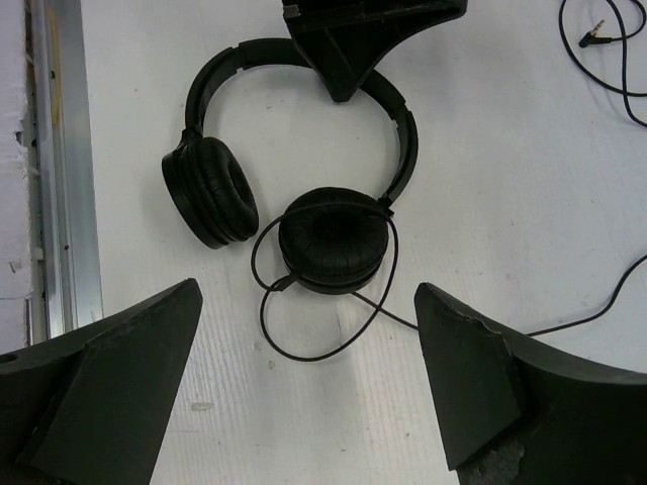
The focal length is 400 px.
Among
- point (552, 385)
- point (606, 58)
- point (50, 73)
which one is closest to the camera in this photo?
point (552, 385)

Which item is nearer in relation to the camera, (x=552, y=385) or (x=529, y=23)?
(x=552, y=385)

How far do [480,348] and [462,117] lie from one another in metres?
0.256

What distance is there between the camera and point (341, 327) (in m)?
0.269

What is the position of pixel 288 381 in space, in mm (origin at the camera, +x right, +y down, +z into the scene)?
(-23, 88, 260)

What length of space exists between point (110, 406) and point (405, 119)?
10.24 inches

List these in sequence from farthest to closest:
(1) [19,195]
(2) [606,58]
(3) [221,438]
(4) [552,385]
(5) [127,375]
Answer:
(2) [606,58]
(1) [19,195]
(3) [221,438]
(5) [127,375]
(4) [552,385]

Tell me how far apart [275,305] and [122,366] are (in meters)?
0.176

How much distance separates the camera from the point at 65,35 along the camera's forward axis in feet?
1.016

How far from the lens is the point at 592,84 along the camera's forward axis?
32.0 centimetres

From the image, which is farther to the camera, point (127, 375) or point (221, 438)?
point (221, 438)

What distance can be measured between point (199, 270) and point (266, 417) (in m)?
0.108

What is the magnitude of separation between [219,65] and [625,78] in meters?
0.325

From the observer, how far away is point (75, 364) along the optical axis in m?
0.079

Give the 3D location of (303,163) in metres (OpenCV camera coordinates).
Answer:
(-0.015, -0.063, 0.293)

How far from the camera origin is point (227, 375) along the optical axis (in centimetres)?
25.9

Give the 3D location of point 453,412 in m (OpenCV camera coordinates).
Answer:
(0.037, 0.047, 0.112)

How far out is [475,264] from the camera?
0.283m

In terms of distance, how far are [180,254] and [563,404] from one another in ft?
0.828

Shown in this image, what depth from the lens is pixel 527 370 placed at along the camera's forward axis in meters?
0.077

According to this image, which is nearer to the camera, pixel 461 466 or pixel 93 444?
pixel 93 444

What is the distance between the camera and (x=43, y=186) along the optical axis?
11.18 inches

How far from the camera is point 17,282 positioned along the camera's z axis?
0.861 ft
